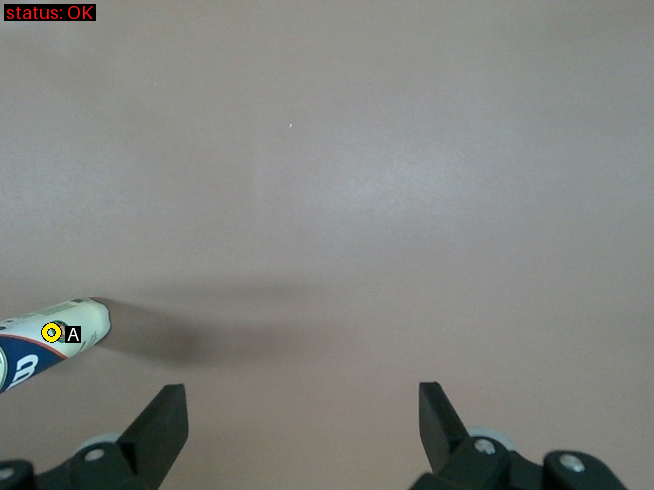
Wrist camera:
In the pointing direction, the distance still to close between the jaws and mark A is 277 millimetres.
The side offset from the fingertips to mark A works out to 302 millimetres left.
